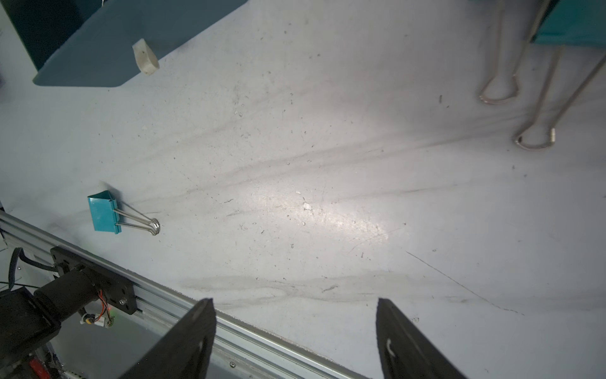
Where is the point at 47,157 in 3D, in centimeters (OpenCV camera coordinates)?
(-38.1, -4.7, 32.4)

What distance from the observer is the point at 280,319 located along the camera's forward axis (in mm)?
266

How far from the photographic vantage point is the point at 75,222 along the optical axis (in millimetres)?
355

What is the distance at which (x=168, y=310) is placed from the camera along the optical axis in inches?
13.62

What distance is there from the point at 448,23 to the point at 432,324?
0.746ft

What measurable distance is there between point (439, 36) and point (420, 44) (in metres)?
0.011

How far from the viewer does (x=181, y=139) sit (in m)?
0.229

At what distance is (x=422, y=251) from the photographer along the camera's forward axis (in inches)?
7.17

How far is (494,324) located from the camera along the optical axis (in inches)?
7.12

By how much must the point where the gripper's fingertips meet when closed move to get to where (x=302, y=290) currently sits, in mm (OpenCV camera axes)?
(7, 55, 144)

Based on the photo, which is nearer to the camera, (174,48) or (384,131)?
(384,131)

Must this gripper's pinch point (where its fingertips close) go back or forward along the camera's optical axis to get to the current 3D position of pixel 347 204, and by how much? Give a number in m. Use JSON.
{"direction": "forward", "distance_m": 0.096}

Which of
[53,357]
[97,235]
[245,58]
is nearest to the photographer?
[245,58]

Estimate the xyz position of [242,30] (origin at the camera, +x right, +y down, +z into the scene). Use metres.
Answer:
(-0.044, -0.122, 0.175)

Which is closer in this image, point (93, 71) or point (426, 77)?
point (426, 77)

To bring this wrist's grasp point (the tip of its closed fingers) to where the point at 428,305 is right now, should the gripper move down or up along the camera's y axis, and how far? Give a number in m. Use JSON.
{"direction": "down", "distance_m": 0.049}

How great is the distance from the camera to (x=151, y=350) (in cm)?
6.6

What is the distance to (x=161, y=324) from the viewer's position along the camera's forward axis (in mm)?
362

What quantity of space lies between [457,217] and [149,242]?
0.367 metres

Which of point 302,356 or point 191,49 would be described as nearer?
point 191,49

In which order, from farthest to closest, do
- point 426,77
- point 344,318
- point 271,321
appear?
1. point 271,321
2. point 344,318
3. point 426,77

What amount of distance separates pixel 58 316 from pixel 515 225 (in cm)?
57.4

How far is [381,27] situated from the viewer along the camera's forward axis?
14.4 centimetres

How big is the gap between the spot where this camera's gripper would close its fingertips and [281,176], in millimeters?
126

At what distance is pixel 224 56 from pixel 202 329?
192 millimetres

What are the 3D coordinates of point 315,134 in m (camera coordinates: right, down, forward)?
(0.017, -0.044, 0.181)

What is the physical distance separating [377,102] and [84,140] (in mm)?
365
